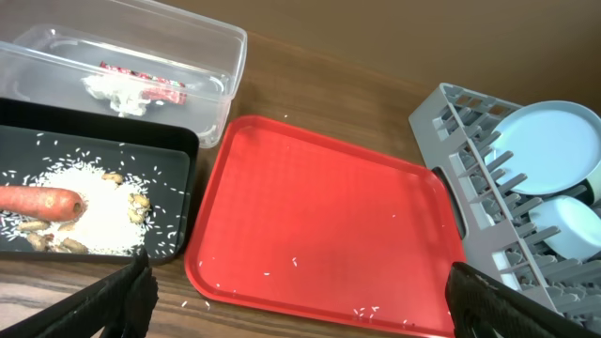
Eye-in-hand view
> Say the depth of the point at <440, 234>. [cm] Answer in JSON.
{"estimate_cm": 50.9}
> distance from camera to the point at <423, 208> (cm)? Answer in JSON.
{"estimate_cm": 53.2}
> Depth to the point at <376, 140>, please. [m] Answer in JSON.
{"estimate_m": 0.604}
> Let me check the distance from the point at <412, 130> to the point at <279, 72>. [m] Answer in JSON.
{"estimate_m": 0.312}
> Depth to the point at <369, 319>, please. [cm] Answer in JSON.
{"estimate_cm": 38.5}
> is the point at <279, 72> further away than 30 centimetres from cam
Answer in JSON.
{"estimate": true}
